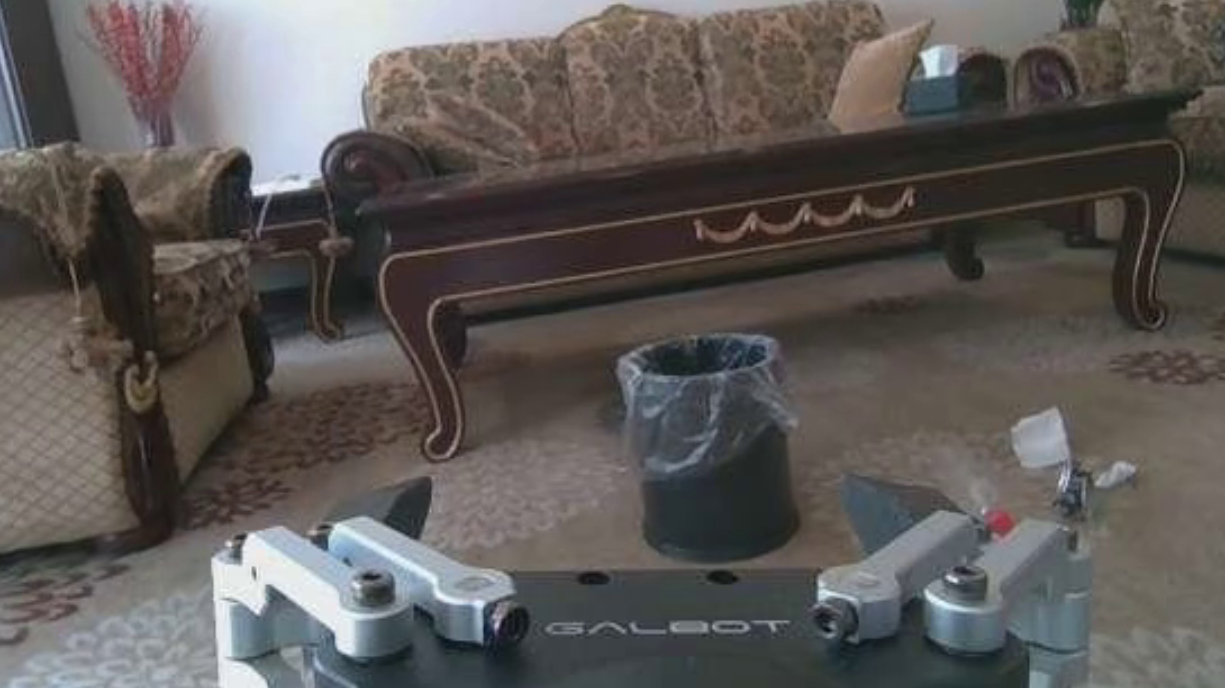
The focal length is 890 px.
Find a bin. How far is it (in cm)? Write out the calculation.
Location: (713, 441)
Endpoints: (632, 459), (788, 438)
Size in the image = sqrt((788 - 632)^2 + (459 - 438)^2) = 157 px
Physical size ≈ 21.2 cm
Depth = focal length * physical size / size in the image = 890 * 21.2 / 157 = 120.2 cm
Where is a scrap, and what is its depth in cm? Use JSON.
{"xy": [1039, 439], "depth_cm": 135.6}
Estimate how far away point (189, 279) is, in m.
1.656
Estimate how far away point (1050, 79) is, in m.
2.758
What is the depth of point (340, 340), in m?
2.918
